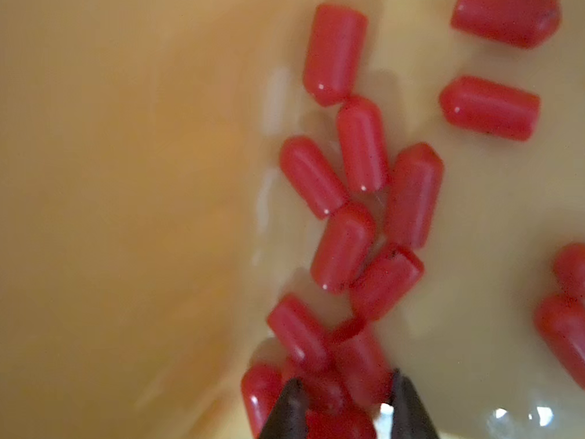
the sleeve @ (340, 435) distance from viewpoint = 96 mm
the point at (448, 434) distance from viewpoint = 94 mm
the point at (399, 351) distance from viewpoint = 93 mm
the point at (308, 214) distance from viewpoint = 92 mm
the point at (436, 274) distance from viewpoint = 86 mm
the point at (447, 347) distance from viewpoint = 89 mm
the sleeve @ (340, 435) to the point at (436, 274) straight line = 43 mm
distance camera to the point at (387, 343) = 93 mm
